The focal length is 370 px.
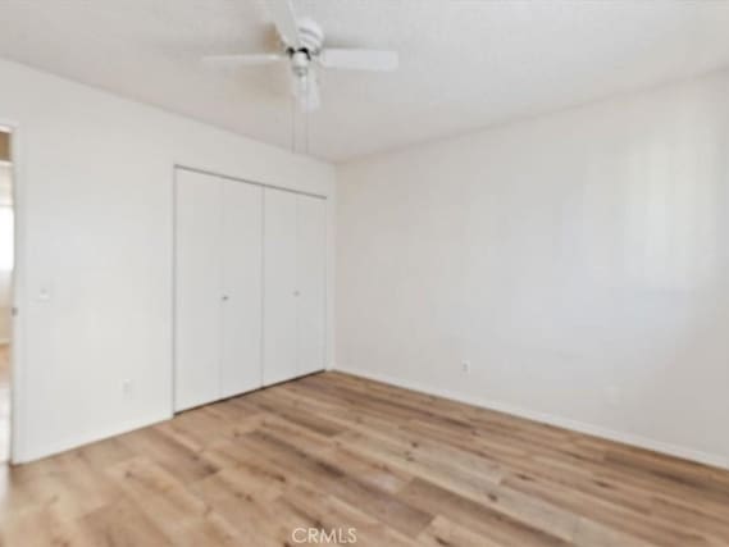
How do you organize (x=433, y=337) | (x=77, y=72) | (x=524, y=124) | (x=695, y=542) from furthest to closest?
1. (x=433, y=337)
2. (x=524, y=124)
3. (x=77, y=72)
4. (x=695, y=542)

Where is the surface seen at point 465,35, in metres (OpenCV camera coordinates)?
(0.58, -1.35, 2.12)

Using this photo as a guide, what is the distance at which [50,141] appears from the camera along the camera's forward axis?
265 cm

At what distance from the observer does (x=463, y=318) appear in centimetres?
375

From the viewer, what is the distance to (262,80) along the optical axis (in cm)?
269

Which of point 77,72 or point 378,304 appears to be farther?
point 378,304

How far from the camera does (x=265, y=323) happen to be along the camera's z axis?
4.13 metres

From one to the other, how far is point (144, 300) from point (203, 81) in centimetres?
181

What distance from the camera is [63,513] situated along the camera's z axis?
6.53 ft

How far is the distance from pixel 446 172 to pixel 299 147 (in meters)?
1.66

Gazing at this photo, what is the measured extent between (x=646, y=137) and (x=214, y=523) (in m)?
3.73

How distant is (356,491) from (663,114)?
130 inches

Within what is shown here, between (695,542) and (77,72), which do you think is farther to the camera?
(77,72)

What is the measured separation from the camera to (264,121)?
3.45 meters

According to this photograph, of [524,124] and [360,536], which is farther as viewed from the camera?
[524,124]

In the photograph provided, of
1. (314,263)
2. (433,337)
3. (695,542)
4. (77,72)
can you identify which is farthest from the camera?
(314,263)

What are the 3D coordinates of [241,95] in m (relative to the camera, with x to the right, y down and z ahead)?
(-0.96, -1.39, 2.93)

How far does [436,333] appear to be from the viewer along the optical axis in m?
3.95

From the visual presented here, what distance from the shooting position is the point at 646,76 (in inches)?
101

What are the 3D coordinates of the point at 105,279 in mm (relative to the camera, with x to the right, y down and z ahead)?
(-2015, 50, 2934)

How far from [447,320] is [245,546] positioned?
2656mm

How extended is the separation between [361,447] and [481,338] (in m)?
1.59

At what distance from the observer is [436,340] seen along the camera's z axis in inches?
155
